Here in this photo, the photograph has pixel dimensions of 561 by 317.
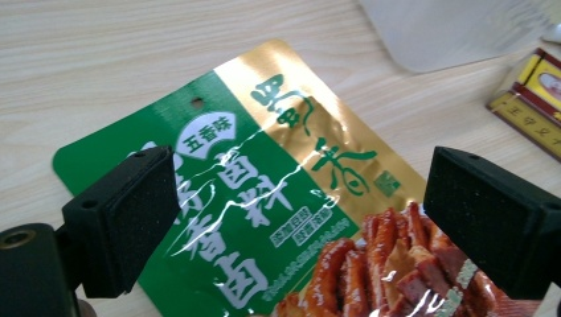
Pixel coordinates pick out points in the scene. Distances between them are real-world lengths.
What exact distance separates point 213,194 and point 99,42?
135mm

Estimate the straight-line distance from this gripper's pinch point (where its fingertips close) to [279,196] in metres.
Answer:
0.05

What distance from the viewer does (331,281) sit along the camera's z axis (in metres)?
0.14

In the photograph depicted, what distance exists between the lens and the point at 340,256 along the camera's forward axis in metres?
0.15

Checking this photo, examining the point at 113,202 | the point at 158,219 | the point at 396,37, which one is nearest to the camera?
the point at 113,202

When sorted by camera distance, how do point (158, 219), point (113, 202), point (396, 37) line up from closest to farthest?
1. point (113, 202)
2. point (158, 219)
3. point (396, 37)

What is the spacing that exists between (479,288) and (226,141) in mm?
165

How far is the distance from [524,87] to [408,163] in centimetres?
10.2

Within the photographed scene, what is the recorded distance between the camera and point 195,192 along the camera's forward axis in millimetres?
156

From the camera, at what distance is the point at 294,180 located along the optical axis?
0.17 meters

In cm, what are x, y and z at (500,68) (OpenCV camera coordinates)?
(18.4, -7.6, 23.8)

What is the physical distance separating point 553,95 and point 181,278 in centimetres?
26.9

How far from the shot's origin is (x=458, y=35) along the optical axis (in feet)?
0.57

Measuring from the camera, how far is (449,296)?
0.15 m

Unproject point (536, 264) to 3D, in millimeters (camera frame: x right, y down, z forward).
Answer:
(55, 23, 61)

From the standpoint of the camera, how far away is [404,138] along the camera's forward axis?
198 mm

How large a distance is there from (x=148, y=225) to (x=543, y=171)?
0.26 metres

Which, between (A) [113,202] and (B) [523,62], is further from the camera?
(B) [523,62]

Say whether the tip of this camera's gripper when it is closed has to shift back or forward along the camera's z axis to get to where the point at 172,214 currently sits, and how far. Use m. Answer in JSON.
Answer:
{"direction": "back", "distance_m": 0.019}

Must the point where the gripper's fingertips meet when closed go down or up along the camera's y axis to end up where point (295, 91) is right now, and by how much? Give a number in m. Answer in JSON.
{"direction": "up", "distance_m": 0.053}

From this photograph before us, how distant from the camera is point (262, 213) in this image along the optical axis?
155 millimetres

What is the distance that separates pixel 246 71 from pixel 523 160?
206 millimetres

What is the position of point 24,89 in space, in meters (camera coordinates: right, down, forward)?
(-0.155, -0.042, 0.172)

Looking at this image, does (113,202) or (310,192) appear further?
(310,192)

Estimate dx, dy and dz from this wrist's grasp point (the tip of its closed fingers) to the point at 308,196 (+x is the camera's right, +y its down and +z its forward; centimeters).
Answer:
(0.7, 1.4, 5.0)

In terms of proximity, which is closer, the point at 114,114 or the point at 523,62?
the point at 114,114

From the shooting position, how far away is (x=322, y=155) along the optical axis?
0.18 metres
